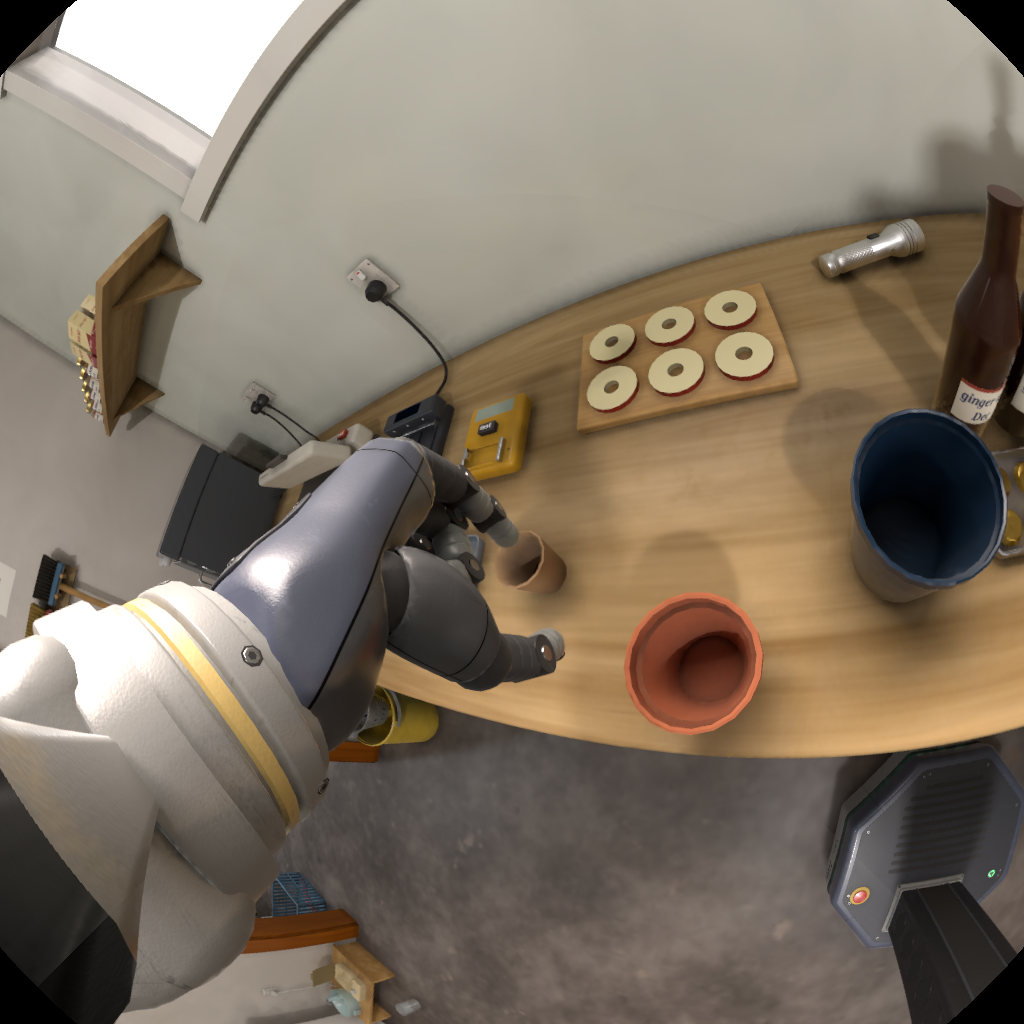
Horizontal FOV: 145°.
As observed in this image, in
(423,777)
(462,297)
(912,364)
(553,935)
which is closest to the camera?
(912,364)

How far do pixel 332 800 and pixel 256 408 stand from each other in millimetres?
2103

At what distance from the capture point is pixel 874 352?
0.273 metres

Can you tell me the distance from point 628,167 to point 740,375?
12.29 inches

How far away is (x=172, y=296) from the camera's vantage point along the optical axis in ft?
1.968

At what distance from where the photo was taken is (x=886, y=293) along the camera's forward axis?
27.2 centimetres

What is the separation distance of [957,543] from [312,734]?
37.1 cm

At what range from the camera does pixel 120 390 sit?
0.766m

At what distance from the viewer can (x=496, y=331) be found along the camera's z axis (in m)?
0.694

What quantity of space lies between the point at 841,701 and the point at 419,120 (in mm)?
745

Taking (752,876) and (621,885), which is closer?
(752,876)

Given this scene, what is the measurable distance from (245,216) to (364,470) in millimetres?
723

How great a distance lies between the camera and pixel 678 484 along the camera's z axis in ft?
1.227

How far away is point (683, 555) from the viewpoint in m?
0.344

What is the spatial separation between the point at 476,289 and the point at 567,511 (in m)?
0.423

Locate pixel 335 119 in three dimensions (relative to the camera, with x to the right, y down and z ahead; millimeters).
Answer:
(-234, -521, 319)

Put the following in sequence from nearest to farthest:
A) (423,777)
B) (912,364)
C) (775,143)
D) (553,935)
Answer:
(912,364)
(775,143)
(553,935)
(423,777)

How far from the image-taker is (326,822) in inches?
66.74

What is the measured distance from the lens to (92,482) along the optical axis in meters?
0.880

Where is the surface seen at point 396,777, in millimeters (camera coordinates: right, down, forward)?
(-537, 1235, 1552)

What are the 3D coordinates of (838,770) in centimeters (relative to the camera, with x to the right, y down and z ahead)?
(86.5, 68.5, 66.6)

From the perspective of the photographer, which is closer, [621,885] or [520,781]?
[621,885]

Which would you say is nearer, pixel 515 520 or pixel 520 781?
pixel 515 520
